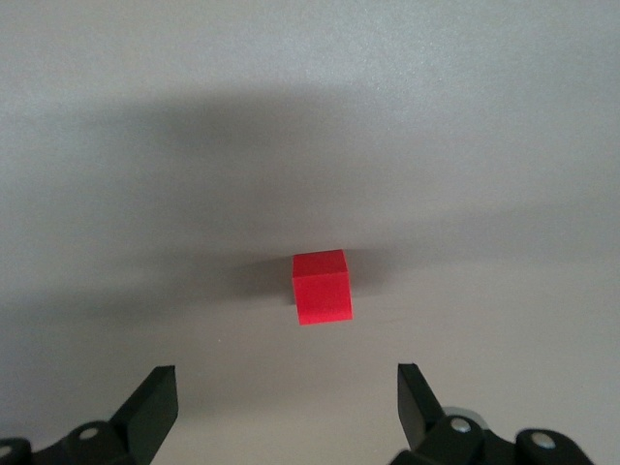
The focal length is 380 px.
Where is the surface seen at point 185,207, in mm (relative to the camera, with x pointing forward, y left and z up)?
(250, 84, 18)

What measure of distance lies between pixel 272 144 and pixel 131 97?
0.09 meters

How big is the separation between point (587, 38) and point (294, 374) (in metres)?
0.30

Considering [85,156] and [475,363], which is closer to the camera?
[85,156]

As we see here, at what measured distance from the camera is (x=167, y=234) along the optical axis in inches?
10.07

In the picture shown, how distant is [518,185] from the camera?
0.25 m

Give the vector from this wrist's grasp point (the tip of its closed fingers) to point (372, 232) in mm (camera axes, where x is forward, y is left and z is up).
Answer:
(94, -52, 61)

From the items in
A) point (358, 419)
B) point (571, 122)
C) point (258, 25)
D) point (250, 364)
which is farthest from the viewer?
point (358, 419)

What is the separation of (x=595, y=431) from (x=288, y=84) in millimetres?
384

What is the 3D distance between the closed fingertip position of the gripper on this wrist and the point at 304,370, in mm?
142

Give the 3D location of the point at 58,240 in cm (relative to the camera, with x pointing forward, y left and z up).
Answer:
(25.5, 17.4, -0.4)

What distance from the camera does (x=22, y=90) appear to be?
0.22m

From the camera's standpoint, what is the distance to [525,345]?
293mm

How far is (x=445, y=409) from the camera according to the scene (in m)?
0.31

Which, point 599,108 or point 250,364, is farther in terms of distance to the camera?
point 250,364

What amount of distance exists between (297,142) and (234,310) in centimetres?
13.0

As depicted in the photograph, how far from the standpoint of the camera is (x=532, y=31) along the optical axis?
21.6cm

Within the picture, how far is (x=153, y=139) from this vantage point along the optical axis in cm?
23.4

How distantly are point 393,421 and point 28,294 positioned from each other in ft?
0.99

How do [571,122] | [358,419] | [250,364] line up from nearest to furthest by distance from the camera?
[571,122], [250,364], [358,419]

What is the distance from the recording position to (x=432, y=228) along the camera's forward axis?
0.26m

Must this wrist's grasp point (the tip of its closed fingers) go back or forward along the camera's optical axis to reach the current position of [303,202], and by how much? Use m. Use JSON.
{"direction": "forward", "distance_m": 0.086}

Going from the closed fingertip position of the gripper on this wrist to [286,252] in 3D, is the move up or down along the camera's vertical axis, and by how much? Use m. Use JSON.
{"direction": "up", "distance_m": 0.047}

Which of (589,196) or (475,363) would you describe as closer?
(589,196)

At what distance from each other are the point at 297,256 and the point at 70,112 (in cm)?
16.8

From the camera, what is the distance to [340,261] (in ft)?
0.81

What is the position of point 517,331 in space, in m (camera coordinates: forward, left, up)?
(0.288, -0.159, -0.076)
